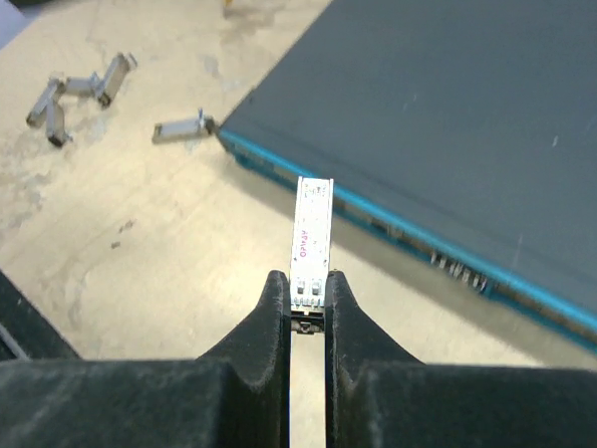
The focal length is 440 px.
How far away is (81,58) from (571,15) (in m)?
0.466

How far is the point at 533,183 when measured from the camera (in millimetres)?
241

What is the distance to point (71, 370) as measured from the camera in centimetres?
3.6

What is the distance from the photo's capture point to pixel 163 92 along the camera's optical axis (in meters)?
0.425

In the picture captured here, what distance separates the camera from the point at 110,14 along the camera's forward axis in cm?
51.2

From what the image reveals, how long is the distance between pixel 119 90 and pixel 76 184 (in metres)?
0.109

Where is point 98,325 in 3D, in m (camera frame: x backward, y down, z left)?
(-0.324, 0.075, 0.147)

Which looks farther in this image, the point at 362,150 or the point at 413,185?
the point at 362,150

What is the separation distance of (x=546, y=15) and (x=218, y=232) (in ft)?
0.911

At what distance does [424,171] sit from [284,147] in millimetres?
96

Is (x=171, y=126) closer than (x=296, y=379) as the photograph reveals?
No

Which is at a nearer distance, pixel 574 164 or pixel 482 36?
pixel 574 164

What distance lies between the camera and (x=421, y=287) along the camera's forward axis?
0.898 feet

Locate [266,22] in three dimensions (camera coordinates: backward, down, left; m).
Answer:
(-0.434, -0.198, 0.031)

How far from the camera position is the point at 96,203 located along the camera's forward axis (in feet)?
1.250

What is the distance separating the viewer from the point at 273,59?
40.7cm

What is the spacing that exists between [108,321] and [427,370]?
33.1cm

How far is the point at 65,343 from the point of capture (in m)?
0.324

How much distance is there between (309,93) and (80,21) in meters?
0.362

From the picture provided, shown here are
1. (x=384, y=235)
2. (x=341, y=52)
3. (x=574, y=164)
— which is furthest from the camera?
(x=341, y=52)

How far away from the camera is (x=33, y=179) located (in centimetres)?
41.5

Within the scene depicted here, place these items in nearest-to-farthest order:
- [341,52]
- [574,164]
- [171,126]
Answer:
[574,164] < [341,52] < [171,126]

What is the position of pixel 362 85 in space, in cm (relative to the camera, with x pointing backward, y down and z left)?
(-30.6, -9.7, -4.5)
